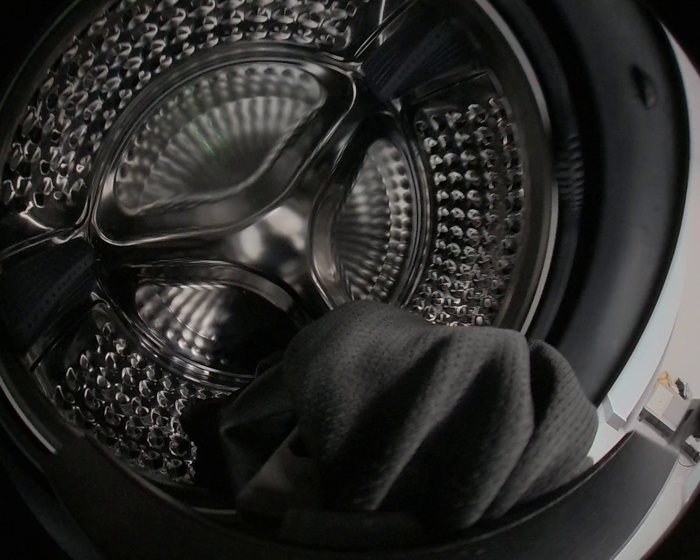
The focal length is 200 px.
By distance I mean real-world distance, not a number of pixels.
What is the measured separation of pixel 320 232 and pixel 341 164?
0.292ft

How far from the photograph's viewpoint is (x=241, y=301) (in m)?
0.231

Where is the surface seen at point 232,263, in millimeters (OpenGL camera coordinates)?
(-138, 20, -214)

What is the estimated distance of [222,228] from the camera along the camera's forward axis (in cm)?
19.4

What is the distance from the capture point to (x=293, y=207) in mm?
213

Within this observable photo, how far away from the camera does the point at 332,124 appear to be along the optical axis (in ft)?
0.684

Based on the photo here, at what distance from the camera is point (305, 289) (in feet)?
0.844

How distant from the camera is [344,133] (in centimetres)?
21.6

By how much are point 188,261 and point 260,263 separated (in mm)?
87

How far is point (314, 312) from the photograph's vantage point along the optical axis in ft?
0.890

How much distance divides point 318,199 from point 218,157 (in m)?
0.125

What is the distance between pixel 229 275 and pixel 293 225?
98 mm

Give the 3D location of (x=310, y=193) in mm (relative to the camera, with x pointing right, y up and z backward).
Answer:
(-46, 99, -216)

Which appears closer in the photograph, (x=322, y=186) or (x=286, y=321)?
(x=322, y=186)

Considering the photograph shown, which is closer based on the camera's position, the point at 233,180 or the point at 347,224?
the point at 233,180

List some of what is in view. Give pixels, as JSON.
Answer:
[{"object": "dimpled drum", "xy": [464, 215]}]

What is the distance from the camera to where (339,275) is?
27.6 centimetres
